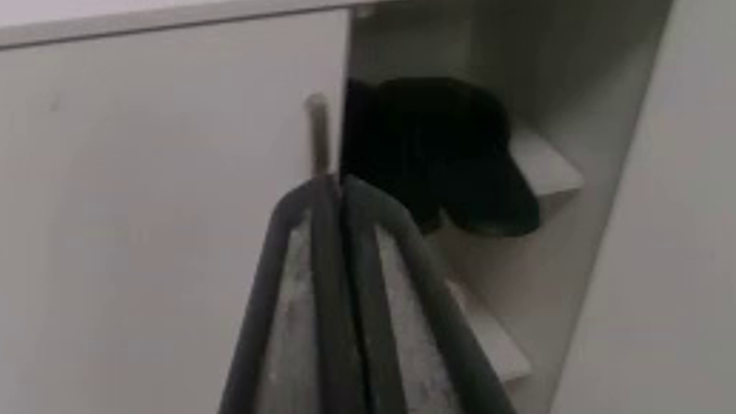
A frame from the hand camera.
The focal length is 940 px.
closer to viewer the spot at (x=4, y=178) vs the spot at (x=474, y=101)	the spot at (x=4, y=178)
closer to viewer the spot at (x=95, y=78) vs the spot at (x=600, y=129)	the spot at (x=95, y=78)
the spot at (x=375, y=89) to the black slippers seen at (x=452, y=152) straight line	8cm
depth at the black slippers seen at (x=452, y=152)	67cm
